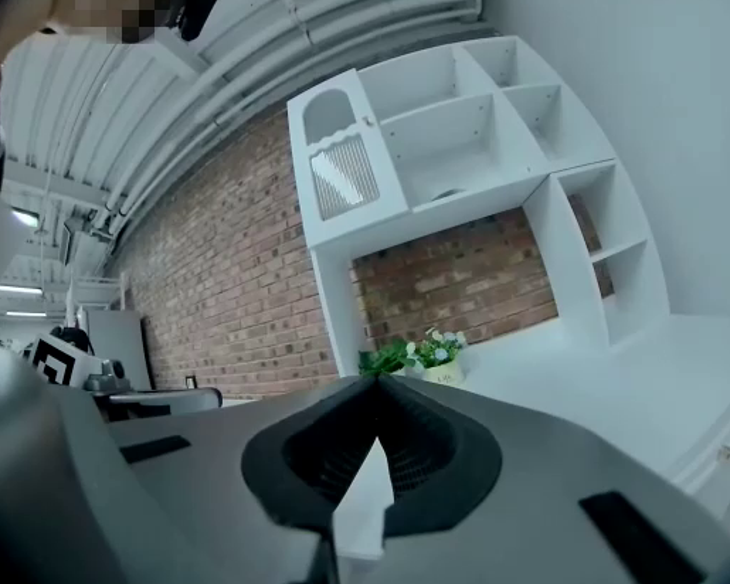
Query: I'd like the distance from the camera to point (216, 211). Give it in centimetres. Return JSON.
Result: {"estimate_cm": 117.7}
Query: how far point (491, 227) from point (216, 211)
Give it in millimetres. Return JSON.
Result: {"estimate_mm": 1539}
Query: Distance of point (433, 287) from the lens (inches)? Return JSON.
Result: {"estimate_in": 30.7}
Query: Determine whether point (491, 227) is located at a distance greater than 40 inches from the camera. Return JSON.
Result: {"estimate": false}
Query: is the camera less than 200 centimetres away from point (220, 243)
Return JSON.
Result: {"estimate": true}
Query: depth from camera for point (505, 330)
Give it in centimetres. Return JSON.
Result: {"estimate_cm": 69.3}
